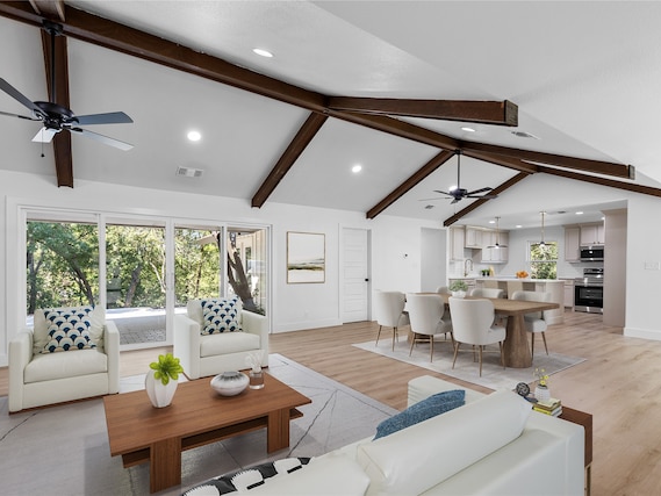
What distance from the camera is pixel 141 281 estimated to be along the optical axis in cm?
521

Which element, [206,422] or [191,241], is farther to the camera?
[191,241]

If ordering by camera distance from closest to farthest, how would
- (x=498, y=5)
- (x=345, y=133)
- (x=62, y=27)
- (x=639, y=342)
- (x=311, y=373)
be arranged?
(x=498, y=5) < (x=62, y=27) < (x=311, y=373) < (x=345, y=133) < (x=639, y=342)

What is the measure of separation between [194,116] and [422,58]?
2992mm

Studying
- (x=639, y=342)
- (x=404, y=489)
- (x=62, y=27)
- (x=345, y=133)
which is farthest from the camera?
(x=639, y=342)

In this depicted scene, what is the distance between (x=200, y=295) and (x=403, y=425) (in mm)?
4956

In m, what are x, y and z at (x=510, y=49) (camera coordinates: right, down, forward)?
(0.88, -0.97, 1.82)

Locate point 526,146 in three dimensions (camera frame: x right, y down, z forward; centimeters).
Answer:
(275, -142, 524)

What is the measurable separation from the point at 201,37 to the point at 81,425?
3.22 metres

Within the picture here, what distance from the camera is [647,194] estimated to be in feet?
20.2

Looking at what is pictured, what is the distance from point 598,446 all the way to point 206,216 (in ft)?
17.2

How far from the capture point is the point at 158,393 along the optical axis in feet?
7.42

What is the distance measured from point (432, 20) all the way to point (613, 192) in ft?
21.8

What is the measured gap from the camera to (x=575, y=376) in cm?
409

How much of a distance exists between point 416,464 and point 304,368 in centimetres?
338

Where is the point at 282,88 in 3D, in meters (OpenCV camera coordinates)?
(-0.50, -1.65, 3.75)

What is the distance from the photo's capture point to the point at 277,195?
6187 millimetres

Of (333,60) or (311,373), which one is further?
(311,373)

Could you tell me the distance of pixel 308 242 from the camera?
683cm

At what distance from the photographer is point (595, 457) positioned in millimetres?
2459

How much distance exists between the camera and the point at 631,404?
11.0 feet

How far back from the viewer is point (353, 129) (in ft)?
16.4

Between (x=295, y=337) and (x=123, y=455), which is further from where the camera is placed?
(x=295, y=337)
